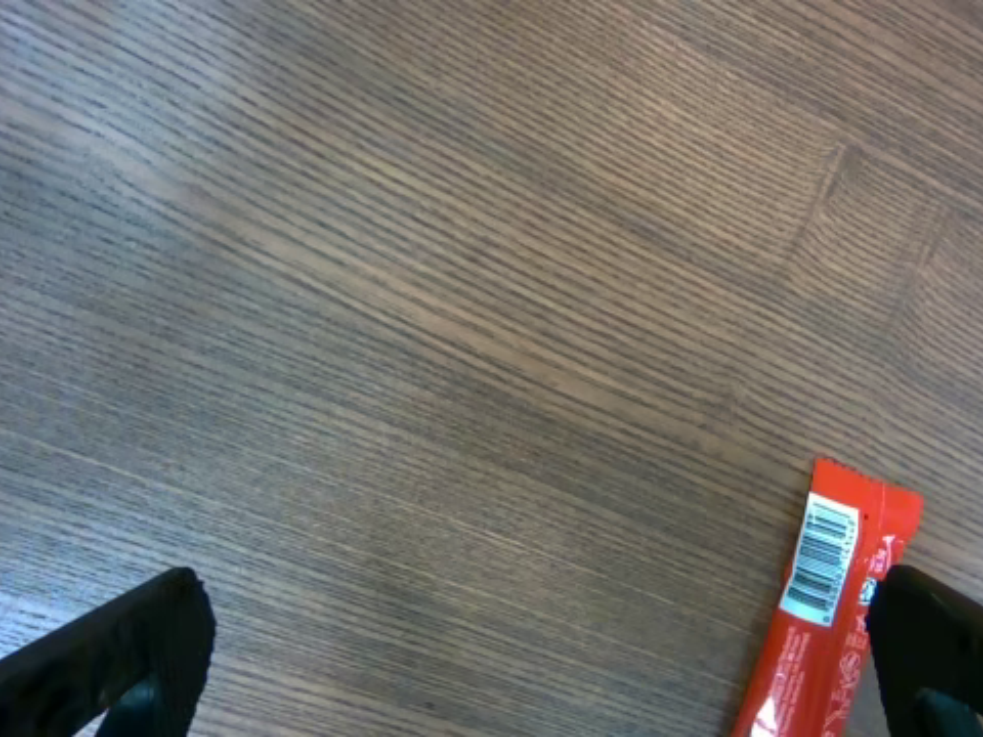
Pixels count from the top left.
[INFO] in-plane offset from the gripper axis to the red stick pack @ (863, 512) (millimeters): right 88 / down 43
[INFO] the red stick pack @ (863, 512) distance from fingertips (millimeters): 124
